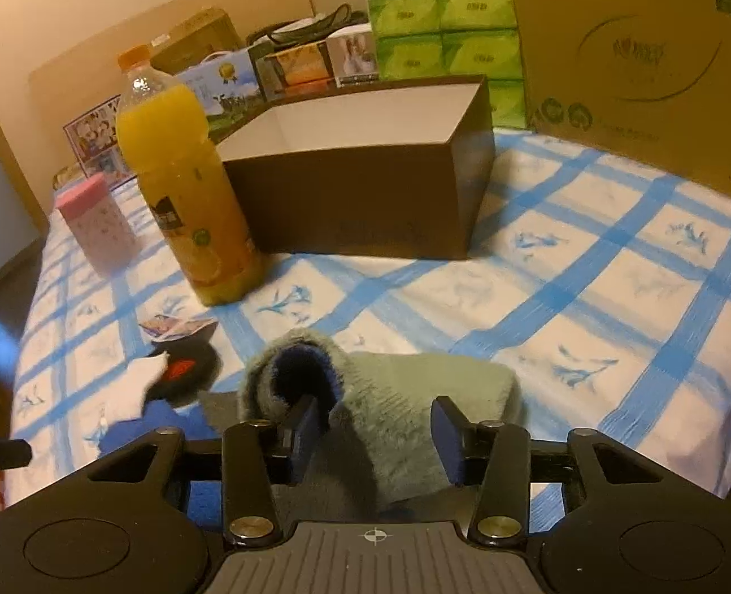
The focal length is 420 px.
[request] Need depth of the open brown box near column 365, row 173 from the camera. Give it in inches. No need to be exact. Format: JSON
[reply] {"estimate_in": 14}
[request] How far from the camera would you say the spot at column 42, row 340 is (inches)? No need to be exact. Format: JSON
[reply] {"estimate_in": 18}
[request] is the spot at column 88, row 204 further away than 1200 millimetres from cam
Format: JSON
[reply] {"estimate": false}
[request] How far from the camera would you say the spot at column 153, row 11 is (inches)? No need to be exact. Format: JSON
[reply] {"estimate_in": 52}
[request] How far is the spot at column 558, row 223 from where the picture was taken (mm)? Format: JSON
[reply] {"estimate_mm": 393}
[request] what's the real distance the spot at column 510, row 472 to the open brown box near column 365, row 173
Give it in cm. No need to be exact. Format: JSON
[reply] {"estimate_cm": 31}
